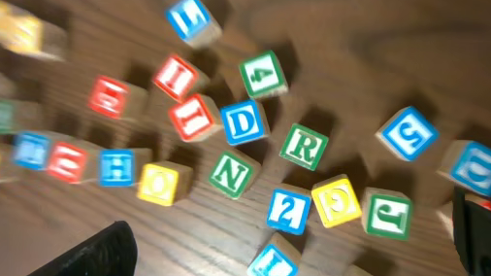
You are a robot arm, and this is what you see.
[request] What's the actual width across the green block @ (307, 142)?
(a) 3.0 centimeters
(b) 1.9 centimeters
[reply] a
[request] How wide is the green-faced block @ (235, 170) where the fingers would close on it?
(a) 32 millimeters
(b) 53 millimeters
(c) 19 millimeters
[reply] a
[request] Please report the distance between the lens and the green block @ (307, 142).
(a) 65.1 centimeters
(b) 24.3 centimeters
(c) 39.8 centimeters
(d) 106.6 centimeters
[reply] b
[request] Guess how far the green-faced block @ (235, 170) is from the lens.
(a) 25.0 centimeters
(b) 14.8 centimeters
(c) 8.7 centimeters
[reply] a
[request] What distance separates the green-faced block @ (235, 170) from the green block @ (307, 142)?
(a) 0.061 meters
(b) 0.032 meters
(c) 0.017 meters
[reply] a
